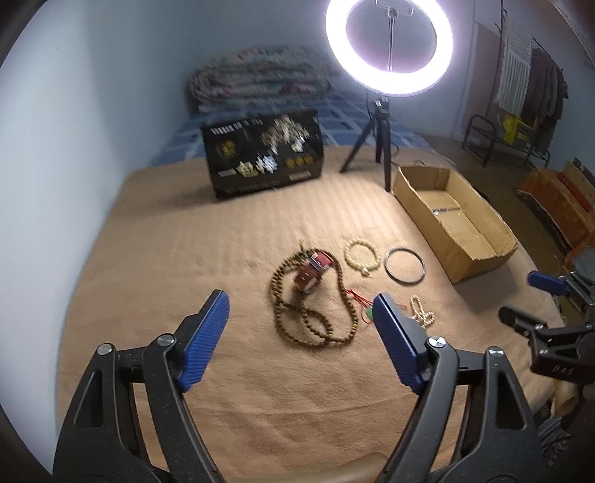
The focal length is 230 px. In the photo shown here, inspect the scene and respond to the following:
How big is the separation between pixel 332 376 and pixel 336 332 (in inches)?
2.23

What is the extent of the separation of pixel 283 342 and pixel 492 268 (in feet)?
1.23

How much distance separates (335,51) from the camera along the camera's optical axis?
0.31m

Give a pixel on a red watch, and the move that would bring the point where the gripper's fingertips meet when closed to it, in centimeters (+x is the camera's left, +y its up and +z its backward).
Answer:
[312,273], offset (-1.7, -1.1, -13.5)

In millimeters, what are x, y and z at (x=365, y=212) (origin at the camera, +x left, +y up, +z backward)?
(-127, 40, -418)

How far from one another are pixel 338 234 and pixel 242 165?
0.22 m

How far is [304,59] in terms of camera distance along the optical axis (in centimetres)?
88.1

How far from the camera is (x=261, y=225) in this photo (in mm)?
391

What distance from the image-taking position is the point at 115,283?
0.29 metres

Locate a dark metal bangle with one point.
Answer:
[403, 265]

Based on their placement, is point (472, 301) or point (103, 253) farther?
point (103, 253)

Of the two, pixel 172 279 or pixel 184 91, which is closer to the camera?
pixel 172 279

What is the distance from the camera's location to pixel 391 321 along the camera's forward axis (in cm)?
8.7

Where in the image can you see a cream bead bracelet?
[360, 256]

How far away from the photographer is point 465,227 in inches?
15.19

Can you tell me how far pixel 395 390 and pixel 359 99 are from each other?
58.91 inches

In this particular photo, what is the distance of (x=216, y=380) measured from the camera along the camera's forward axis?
211mm

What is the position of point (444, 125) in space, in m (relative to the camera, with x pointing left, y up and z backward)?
(-1.415, 1.043, -1.690)

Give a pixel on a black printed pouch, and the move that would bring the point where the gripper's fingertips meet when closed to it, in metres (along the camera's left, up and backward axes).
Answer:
[263,156], offset (0.066, 0.184, -0.292)

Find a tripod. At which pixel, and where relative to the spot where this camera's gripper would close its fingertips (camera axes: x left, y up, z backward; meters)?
[382, 116], offset (-0.179, 0.282, -0.285)

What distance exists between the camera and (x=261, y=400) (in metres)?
0.20

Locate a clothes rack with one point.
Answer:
(528, 92)

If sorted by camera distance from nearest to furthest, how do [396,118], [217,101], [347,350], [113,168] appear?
1. [347,350]
2. [113,168]
3. [217,101]
4. [396,118]
